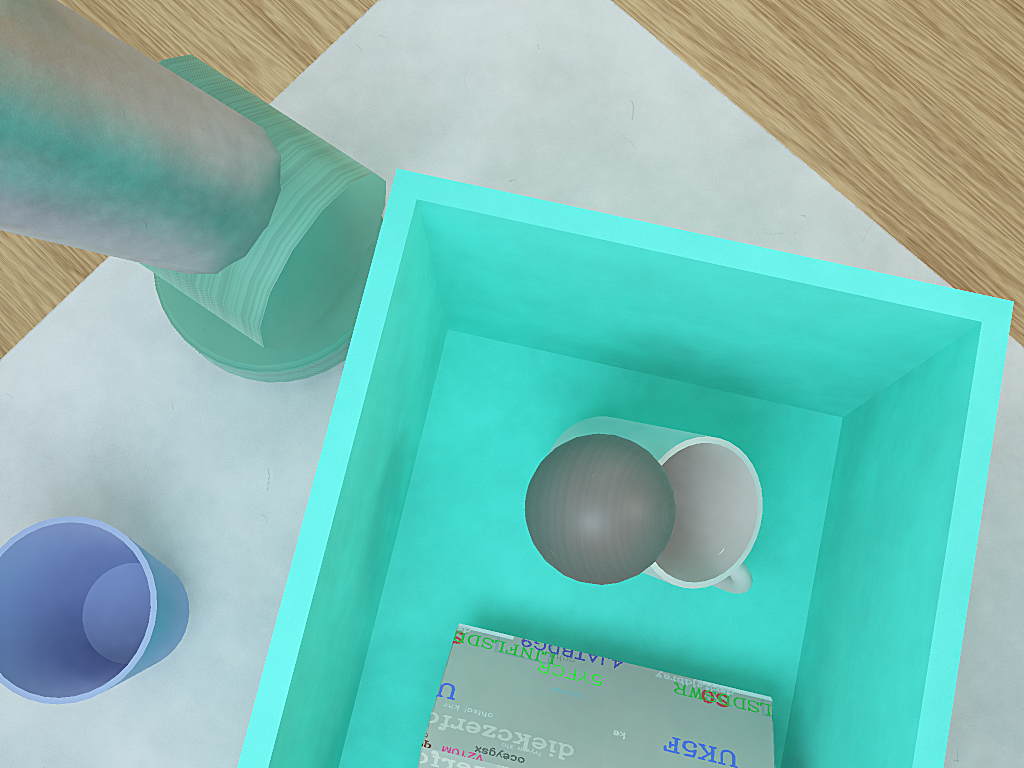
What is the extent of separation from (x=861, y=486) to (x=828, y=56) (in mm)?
1007

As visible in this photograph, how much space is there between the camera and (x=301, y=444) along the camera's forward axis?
0.70 metres

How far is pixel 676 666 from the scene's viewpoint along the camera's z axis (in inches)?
26.50

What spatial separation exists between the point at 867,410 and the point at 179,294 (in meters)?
0.39

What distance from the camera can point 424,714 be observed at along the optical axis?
66.9 cm

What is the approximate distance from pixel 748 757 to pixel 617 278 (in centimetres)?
24.4

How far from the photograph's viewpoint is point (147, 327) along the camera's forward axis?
2.360 feet

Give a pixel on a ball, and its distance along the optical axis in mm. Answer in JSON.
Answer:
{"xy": [600, 509], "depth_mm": 502}

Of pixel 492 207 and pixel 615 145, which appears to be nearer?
pixel 492 207

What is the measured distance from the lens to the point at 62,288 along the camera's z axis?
144.0cm

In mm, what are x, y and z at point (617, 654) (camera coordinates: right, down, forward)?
(59, 152, 675)

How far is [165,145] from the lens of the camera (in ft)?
1.43

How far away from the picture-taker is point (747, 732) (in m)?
0.60

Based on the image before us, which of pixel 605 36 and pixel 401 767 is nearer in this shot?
pixel 401 767

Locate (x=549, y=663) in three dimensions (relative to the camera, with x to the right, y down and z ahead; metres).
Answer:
(0.019, 0.145, 0.622)

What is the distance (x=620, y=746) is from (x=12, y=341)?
1.09 m

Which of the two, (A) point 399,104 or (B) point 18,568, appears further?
(A) point 399,104

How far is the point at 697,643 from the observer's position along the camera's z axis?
676mm
